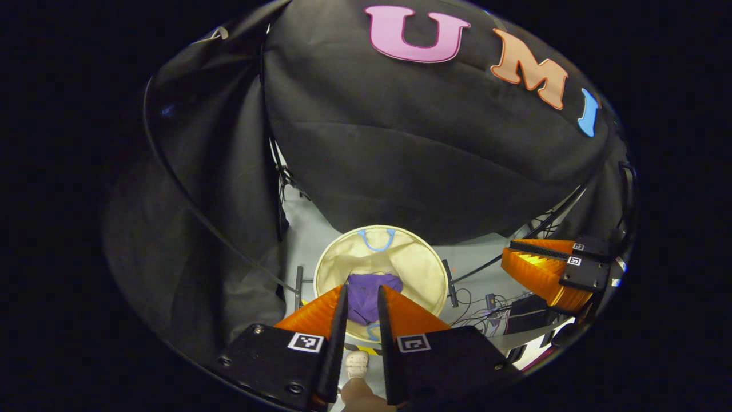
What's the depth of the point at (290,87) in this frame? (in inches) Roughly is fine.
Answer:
13 inches
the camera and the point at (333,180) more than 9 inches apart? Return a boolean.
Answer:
true
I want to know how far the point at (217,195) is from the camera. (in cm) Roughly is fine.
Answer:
34 centimetres
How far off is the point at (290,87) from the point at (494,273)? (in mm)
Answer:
1097 millimetres
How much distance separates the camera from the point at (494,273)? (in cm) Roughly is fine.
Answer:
65 centimetres
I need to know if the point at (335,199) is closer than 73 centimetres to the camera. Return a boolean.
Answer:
true
